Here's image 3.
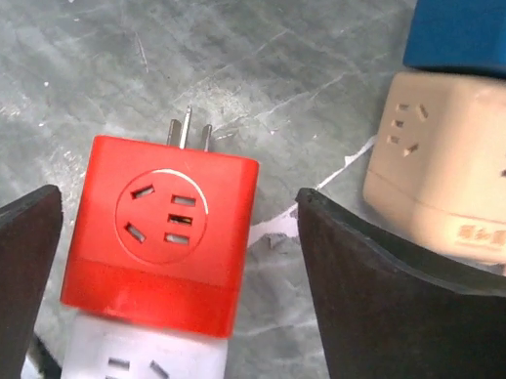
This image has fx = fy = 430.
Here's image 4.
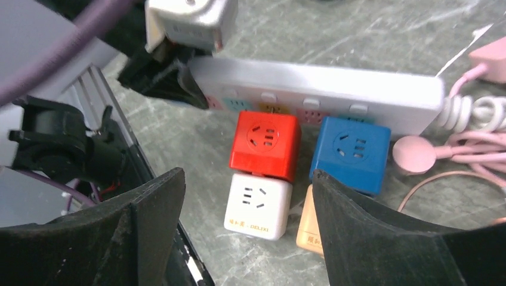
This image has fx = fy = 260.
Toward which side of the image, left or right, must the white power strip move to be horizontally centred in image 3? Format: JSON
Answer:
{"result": "right"}
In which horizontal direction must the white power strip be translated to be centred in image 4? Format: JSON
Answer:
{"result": "left"}
